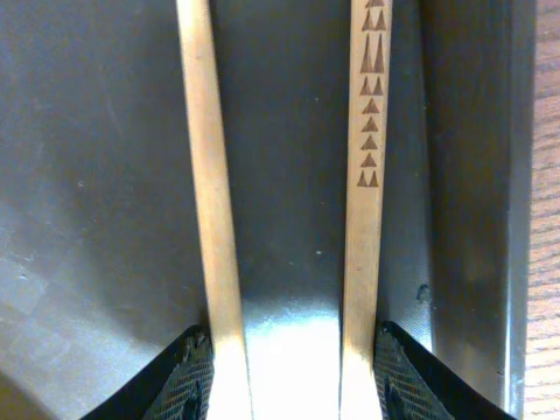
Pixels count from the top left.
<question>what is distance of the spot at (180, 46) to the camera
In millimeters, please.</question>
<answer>78 millimeters</answer>
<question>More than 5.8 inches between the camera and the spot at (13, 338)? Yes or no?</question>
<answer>no</answer>
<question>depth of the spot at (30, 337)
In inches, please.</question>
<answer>3.9 inches</answer>
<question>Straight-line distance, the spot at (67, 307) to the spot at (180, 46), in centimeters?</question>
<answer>7.0 centimeters</answer>
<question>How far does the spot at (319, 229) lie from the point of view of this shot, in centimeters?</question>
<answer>8.8 centimeters</answer>
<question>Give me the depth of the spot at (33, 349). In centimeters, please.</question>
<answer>10.0 centimeters</answer>
